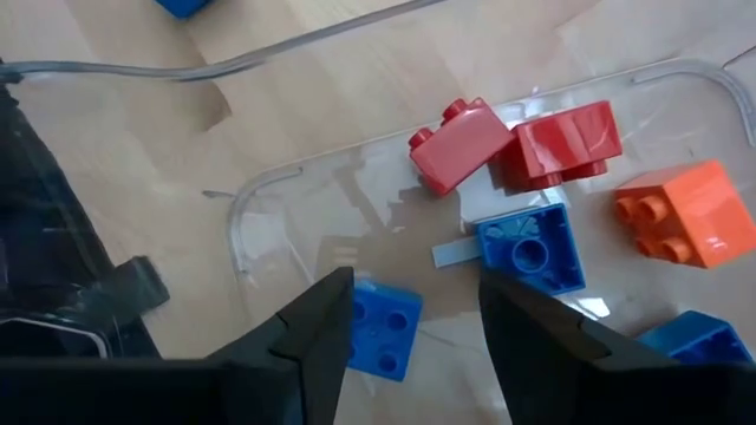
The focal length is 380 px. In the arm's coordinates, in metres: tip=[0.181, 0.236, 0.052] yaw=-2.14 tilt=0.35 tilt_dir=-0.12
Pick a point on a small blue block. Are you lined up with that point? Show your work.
Small blue block: pixel (386, 306)
Spot straight below the gripper: (426, 250)
Error right in the image ≈ -0.014 m
Error up in the image ≈ -0.019 m
Image right, in the arm's axes = (cos(yaw), sin(yaw)) = (cos(-2.14), sin(-2.14)) = (-0.539, -0.842)
Image up, in the arm's axes = (-sin(yaw), cos(yaw)) = (0.842, -0.539)
Move = error right × image right + error up × image up = -0.014 × (-0.539, -0.842) + (-0.019) × (0.842, -0.539) = (-0.008, 0.022) m
New position = tip + move = (0.181, 0.236) + (-0.008, 0.022) = (0.173, 0.258) m
Length of the move = √((-0.008)² + 0.022²) = 0.023 m
Lined up (within 0.02 m)? 0.023 ≥ 0.02, so no
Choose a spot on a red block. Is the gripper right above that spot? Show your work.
Red block: pixel (453, 151)
Spot straight below the gripper: (426, 250)
Error right in the image ≈ 0.010 m
Error up in the image ≈ 0.040 m
Image right, in the arm's axes = (cos(yaw), sin(yaw)) = (cos(-2.14), sin(-2.14)) = (-0.539, -0.842)
Image up, in the arm's axes = (-sin(yaw), cos(yaw)) = (0.842, -0.539)
Move = error right × image right + error up × image up = 0.010 × (-0.539, -0.842) + 0.040 × (0.842, -0.539) = (0.028, -0.030) m
New position = tip + move = (0.181, 0.236) + (0.028, -0.030) = (0.209, 0.206) m
Length of the move = √(0.028² + (-0.030)²) = 0.041 m
Lined up (within 0.02 m)? 0.041 ≥ 0.02, so no
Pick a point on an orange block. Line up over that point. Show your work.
Orange block: pixel (680, 208)
Spot straight below the gripper: (426, 250)
Error right in the image ≈ 0.086 m
Error up in the image ≈ 0.021 m
Image right, in the arm's axes = (cos(yaw), sin(yaw)) = (cos(-2.14), sin(-2.14)) = (-0.539, -0.842)
Image up, in the arm's axes = (-sin(yaw), cos(yaw)) = (0.842, -0.539)
Move = error right × image right + error up × image up = 0.086 × (-0.539, -0.842) + 0.021 × (0.842, -0.539) = (-0.029, -0.084) m
New position = tip + move = (0.181, 0.236) + (-0.029, -0.084) = (0.152, 0.152) m
Length of the move = √((-0.029)² + (-0.084)²) = 0.089 m
Already lined up (within 0.02 m)? 0.089 ≥ 0.02, so no
